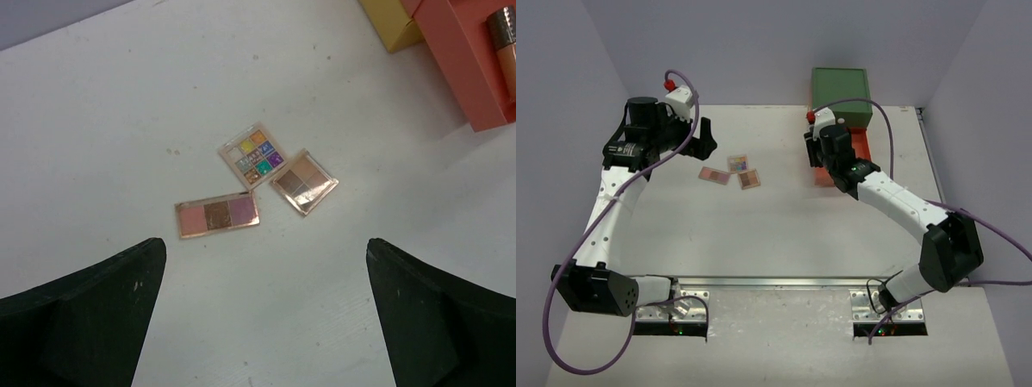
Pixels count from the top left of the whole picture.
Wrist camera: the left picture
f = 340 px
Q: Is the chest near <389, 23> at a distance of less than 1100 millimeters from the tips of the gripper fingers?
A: yes
